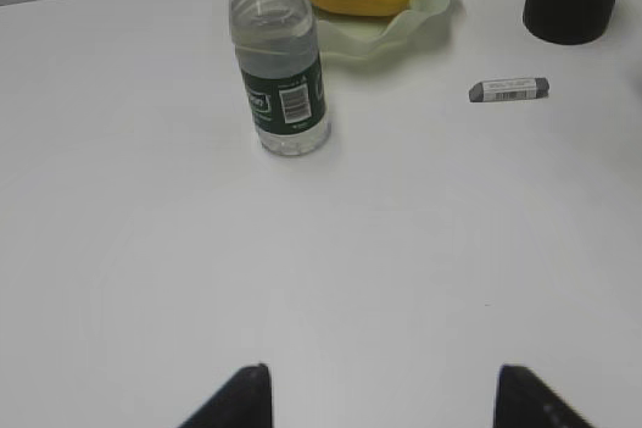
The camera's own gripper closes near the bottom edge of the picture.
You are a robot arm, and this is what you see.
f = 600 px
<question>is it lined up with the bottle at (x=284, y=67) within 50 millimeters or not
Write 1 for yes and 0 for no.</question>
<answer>0</answer>
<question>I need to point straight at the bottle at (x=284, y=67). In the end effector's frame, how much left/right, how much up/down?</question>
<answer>63 millimeters to the left; 43 millimeters up</answer>
